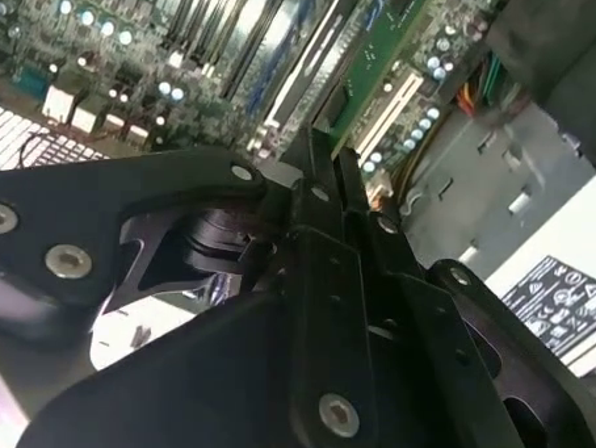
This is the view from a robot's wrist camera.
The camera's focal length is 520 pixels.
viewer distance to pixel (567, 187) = 0.230 meters.
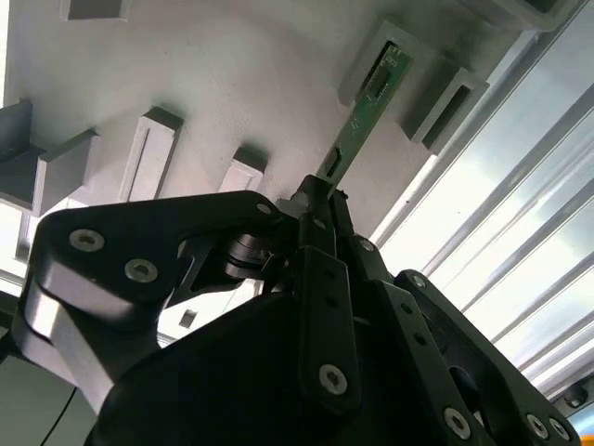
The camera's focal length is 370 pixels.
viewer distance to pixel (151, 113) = 0.176 meters.
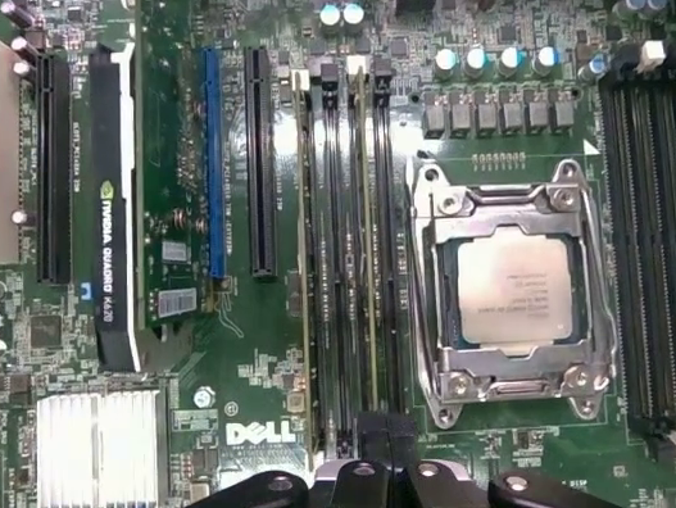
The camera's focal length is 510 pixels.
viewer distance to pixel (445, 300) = 0.196 meters.
